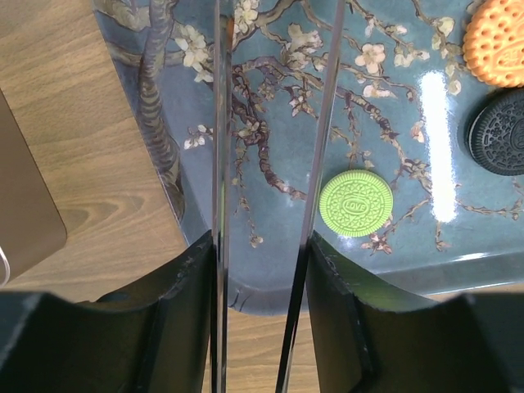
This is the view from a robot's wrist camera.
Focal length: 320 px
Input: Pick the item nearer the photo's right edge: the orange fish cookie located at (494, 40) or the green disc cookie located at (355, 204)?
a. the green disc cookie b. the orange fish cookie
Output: b. the orange fish cookie
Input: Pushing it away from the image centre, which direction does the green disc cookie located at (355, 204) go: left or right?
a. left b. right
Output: b. right
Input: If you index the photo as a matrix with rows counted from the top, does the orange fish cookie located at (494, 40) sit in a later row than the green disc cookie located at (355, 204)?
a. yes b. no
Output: b. no
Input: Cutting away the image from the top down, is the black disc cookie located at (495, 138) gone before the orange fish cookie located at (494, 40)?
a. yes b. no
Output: b. no
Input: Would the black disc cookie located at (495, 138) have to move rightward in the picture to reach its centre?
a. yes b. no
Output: b. no
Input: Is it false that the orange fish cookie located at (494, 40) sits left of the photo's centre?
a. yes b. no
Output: a. yes
